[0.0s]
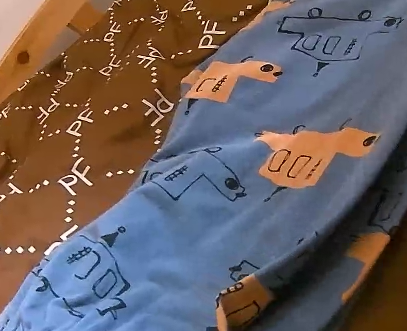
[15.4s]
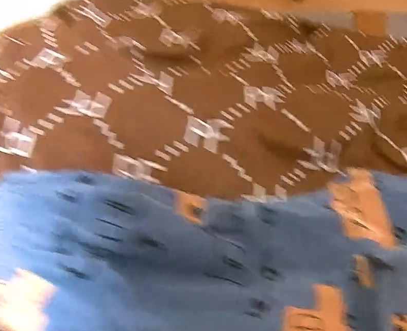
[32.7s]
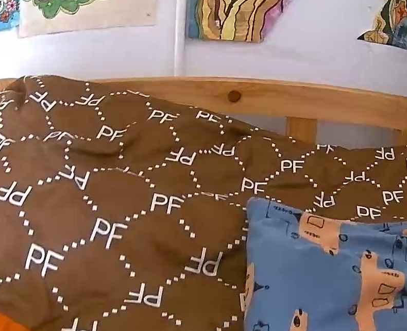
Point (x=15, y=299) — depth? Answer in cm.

27.3 cm.

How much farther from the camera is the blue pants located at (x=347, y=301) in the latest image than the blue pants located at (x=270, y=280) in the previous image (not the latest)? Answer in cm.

5.3 cm.

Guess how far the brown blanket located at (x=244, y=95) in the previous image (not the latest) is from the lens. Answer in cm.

34.4 cm.

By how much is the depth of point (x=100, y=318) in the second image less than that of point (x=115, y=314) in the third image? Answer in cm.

12.7 cm.

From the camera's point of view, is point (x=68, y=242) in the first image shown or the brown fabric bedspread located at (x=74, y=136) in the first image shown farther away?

The brown fabric bedspread located at (x=74, y=136) in the first image shown.

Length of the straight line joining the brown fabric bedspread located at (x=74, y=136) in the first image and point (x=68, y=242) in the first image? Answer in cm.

16.7 cm.

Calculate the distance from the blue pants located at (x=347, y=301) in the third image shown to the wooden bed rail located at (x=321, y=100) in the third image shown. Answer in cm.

37.0 cm.

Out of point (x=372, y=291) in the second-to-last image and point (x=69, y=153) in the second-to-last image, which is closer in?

Point (x=372, y=291) in the second-to-last image.

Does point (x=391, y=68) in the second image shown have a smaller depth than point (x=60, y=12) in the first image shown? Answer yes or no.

Yes.

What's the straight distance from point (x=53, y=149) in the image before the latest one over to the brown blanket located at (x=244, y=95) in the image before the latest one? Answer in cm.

17.4 cm.

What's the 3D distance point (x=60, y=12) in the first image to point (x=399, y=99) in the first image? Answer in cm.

52.6 cm.

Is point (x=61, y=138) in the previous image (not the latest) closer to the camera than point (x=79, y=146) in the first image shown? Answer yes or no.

Yes.

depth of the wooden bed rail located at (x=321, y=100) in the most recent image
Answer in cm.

57.5 cm.

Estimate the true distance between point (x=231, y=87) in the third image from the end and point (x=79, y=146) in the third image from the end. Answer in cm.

14.8 cm.

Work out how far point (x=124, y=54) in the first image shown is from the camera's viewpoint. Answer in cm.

47.6 cm.

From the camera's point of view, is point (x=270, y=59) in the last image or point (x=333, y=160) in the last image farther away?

Point (x=270, y=59) in the last image.

